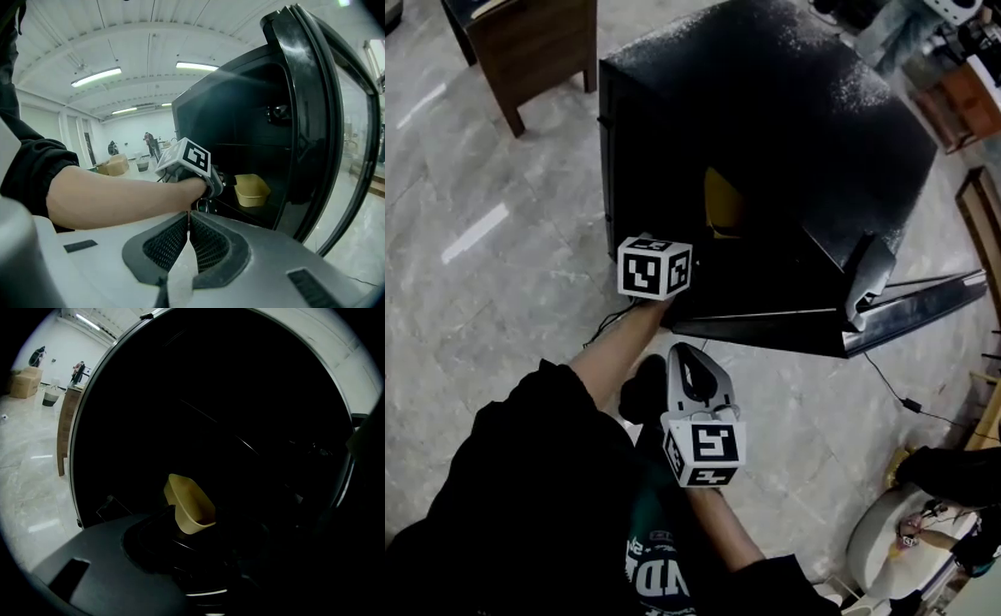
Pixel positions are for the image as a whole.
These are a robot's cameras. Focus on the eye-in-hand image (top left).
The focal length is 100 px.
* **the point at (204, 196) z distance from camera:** 178 mm
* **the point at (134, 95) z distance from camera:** 3611 mm
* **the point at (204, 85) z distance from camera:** 214 mm
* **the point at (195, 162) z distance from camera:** 172 mm
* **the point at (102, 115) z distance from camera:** 4058 mm
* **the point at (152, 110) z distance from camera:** 5095 mm
